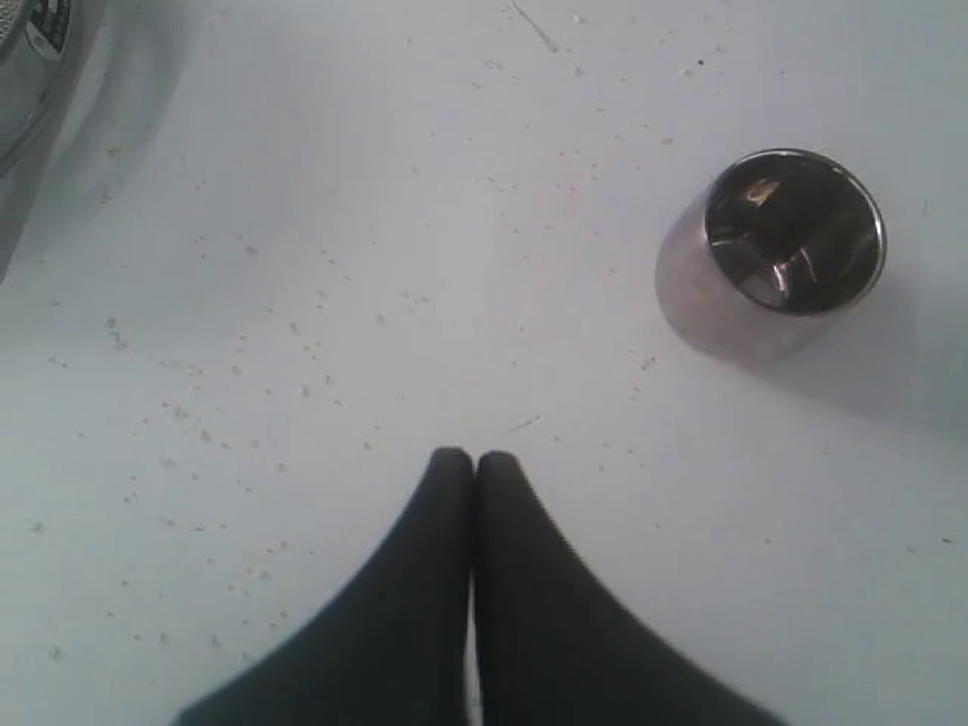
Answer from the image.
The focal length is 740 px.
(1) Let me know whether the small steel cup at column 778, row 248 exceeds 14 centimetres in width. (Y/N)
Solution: N
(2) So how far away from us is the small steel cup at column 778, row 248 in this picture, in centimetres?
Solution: 32.3 centimetres.
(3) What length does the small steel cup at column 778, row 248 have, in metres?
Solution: I make the small steel cup at column 778, row 248 about 0.094 metres.
